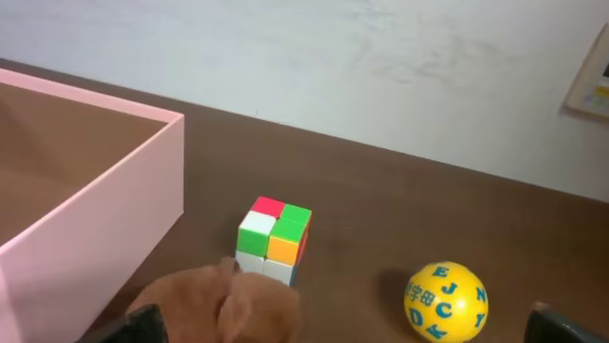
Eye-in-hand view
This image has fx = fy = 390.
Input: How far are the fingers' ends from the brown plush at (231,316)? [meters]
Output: My estimate: 0.135 m.
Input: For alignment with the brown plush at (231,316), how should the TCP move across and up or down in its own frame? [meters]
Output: You'd move 0.065 m to the left and 0.080 m down.
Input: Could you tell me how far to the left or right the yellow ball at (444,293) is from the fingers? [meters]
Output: Estimate: 0.068 m to the right.
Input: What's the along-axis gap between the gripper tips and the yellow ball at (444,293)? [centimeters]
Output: Roughly 15.1 cm.
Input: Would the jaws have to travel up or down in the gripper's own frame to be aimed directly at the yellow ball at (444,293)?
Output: It's down.
